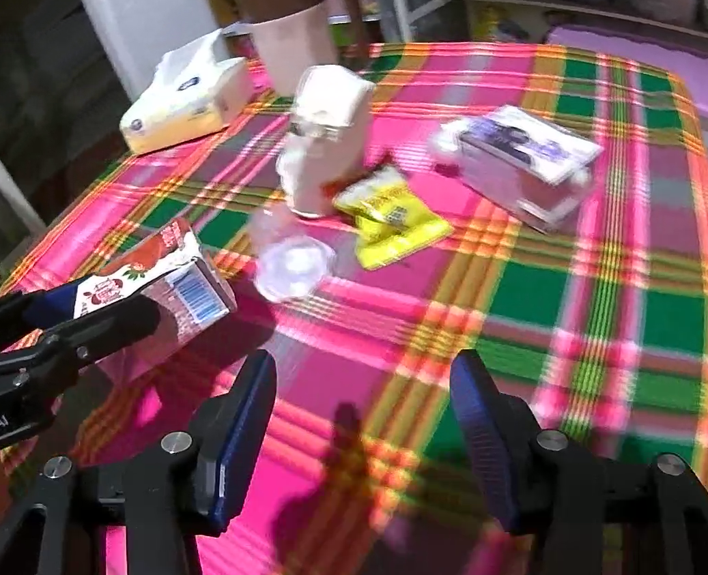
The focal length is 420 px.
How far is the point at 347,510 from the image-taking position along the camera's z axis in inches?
5.88

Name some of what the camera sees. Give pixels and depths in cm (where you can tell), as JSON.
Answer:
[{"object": "yellow wrapper", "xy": [390, 213], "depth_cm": 22.4}, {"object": "purple-white box", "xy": [529, 161], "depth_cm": 19.6}, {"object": "crumpled white bag", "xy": [325, 131], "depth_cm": 19.7}, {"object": "clear plastic lid", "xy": [295, 263]}]

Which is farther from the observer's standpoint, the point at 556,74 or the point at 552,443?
the point at 556,74

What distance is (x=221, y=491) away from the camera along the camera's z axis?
0.072 metres

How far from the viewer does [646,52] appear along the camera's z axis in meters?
0.683

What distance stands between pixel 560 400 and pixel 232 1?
154.3cm

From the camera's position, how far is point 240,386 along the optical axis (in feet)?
0.333

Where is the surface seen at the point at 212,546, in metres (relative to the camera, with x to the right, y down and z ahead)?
(-0.060, 0.112, 0.147)

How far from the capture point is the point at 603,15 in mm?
776

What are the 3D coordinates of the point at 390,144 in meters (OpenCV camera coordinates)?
(0.027, -0.108, 0.305)

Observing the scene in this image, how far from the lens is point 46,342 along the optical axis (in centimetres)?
12.1

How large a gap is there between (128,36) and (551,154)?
1.397 metres

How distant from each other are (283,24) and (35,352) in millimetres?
350

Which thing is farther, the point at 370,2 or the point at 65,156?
the point at 65,156

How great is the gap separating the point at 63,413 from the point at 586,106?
43.9 centimetres

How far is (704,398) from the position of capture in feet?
0.422

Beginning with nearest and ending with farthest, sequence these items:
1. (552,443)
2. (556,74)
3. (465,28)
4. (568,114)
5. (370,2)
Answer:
(552,443) < (568,114) < (556,74) < (370,2) < (465,28)

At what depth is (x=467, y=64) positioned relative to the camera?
369 mm
